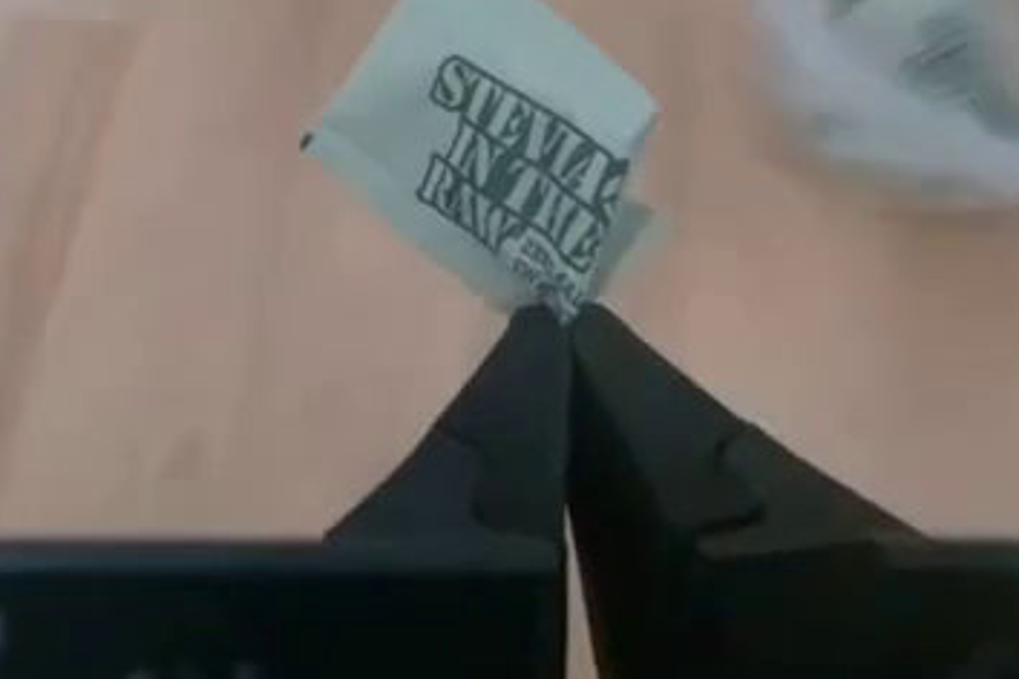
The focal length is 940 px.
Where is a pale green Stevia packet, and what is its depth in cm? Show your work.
Location: (482, 128)
Opposite edges: (421, 245), (583, 36)
Apparent size = sqrt((583 - 421)^2 + (245 - 36)^2) = 264 px
Real size ≈ 3.1 cm
Depth = focal length * real size / apparent size = 940 * 3.1 / 264 = 11.0 cm
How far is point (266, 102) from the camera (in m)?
0.227
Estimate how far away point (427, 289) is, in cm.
20.9
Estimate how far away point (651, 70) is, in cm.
23.3
